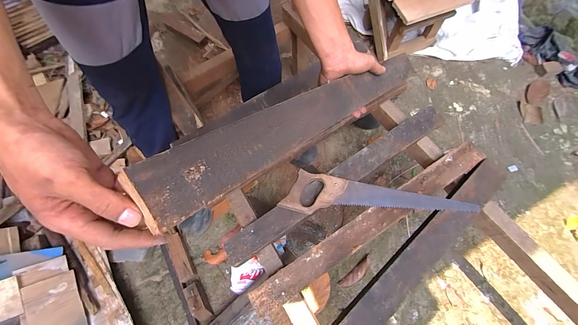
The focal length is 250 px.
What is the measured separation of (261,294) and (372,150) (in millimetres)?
408

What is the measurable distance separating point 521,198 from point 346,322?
0.834 metres

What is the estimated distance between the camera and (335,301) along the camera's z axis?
78.9cm

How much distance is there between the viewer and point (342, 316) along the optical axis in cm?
48.3

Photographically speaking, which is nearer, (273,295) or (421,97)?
(273,295)

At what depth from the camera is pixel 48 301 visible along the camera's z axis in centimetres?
68.3

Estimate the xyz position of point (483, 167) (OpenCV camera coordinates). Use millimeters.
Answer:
(461, 11, 589)

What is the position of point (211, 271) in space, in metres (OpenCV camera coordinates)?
(-0.261, 0.366, 0.837)

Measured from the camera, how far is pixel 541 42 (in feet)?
3.603

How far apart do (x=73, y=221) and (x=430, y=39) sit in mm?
1355

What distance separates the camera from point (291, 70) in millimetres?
1131

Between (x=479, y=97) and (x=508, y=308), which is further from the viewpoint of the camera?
(x=479, y=97)

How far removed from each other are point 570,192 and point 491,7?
784mm

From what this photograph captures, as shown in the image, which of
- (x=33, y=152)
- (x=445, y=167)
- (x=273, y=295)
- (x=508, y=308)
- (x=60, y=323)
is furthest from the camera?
(x=508, y=308)

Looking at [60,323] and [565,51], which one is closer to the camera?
[60,323]

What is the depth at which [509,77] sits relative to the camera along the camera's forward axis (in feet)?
3.653

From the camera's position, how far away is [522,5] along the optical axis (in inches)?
44.21

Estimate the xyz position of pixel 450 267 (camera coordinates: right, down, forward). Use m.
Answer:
(0.519, 0.335, 0.798)

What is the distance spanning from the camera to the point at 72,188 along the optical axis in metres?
0.185

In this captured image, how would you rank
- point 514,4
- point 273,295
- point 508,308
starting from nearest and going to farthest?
point 273,295
point 508,308
point 514,4

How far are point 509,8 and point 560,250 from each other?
3.061ft

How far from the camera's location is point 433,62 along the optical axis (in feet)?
3.715

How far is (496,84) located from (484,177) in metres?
0.791
